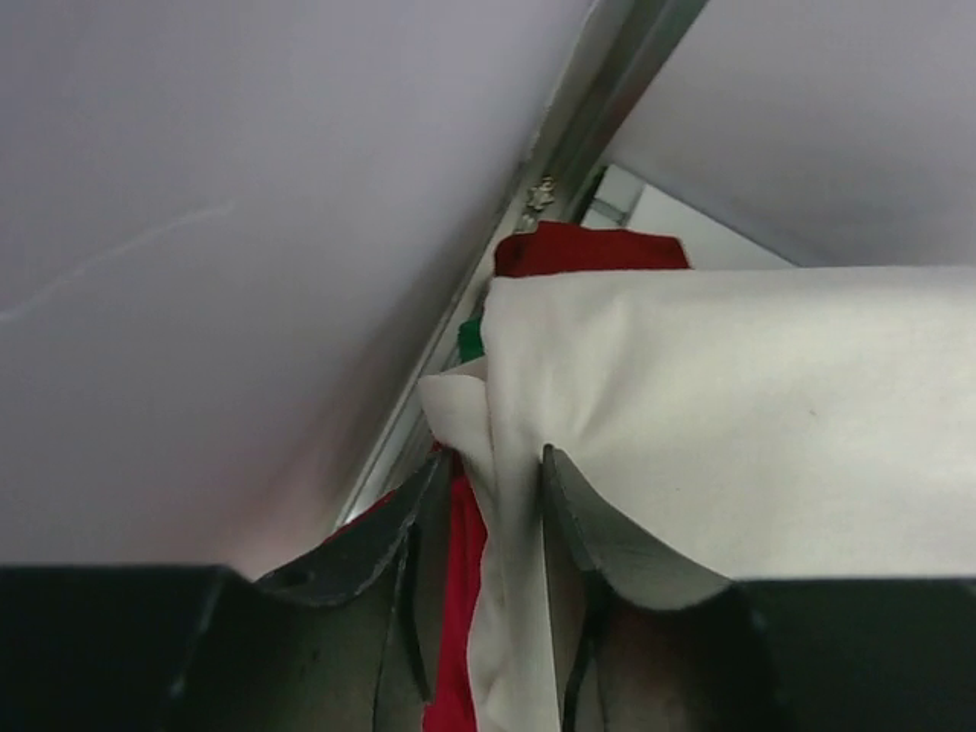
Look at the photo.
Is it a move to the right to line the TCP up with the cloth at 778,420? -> yep
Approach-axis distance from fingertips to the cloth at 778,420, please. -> 0.5 inches
